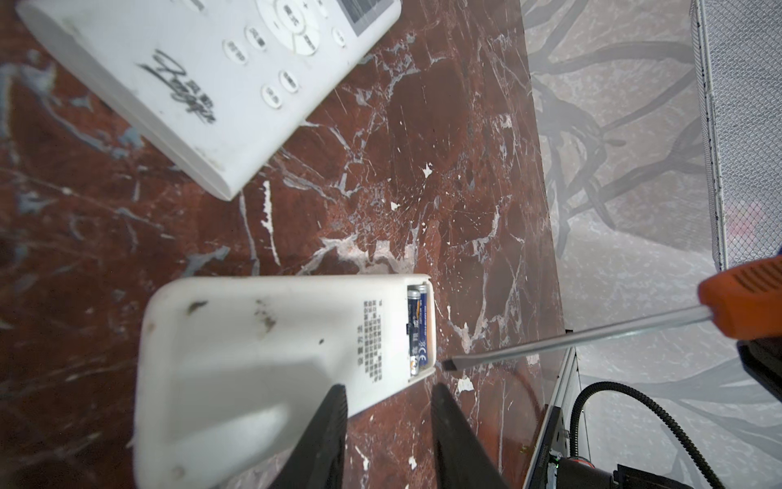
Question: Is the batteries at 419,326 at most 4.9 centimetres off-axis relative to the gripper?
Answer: Yes.

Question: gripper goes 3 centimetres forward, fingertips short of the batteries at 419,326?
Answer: Yes.

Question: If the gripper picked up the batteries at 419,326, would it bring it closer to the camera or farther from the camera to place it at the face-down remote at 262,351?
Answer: closer

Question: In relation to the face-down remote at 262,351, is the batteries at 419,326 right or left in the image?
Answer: right

